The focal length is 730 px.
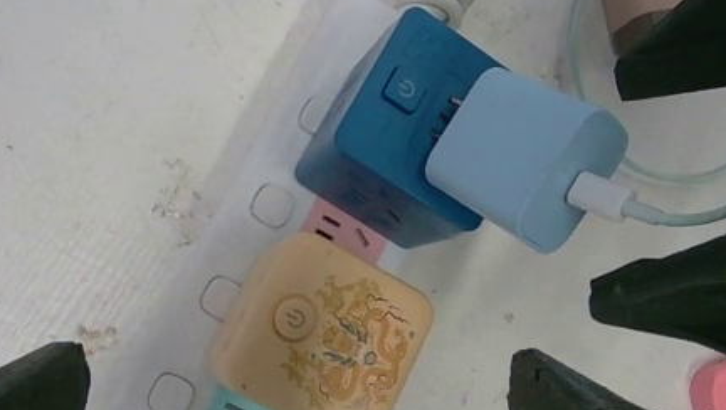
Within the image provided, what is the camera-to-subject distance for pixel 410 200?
248 millimetres

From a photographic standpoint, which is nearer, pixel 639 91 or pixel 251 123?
pixel 639 91

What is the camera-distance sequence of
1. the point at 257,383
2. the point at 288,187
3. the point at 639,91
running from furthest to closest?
the point at 288,187
the point at 639,91
the point at 257,383

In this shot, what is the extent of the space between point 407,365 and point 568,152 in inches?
3.26

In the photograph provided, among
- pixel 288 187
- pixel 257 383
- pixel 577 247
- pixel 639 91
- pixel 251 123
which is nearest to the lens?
pixel 257 383

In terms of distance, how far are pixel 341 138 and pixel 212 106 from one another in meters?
0.103

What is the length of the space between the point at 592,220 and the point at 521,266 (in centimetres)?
4.6

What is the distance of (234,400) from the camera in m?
0.271

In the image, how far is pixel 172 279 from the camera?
0.302 meters

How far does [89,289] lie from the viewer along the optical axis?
0.956 ft

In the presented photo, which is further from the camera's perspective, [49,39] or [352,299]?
[49,39]

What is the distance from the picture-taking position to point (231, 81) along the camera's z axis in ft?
1.066

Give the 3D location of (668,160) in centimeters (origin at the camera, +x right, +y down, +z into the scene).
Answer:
(15.5, -2.2, 38.4)

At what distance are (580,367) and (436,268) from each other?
87 millimetres

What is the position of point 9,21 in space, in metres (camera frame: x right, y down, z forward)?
(-0.148, -0.076, 0.302)

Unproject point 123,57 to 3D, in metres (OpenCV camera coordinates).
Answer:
(-0.103, -0.062, 0.313)

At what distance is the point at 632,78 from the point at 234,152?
16.2cm

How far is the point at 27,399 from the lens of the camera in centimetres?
11.5

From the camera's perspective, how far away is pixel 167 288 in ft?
0.987

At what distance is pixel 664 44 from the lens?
24.5 centimetres

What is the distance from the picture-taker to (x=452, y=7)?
331mm

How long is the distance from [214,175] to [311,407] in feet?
0.427
